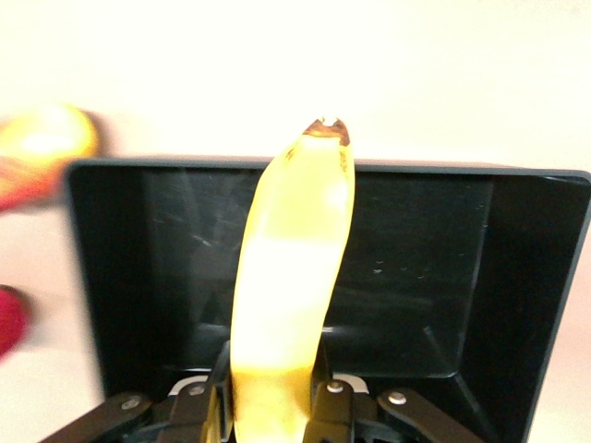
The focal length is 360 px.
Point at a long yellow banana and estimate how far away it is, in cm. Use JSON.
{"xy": [286, 295], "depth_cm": 12.1}
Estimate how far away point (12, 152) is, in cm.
25.2
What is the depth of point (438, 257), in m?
0.330
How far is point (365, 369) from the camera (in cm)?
36.7
